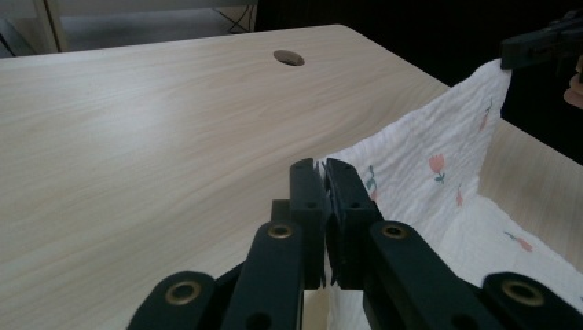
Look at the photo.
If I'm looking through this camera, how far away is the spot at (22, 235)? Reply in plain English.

The spot at (22, 235) has a depth from the camera of 0.180 metres.

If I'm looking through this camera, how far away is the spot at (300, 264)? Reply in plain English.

The spot at (300, 264) has a depth from the camera of 0.061 metres.

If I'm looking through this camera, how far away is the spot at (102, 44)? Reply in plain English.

The spot at (102, 44) has a depth from the camera of 1.448 metres.

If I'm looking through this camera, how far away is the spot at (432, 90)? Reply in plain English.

The spot at (432, 90) has a depth from the camera of 0.508 metres.

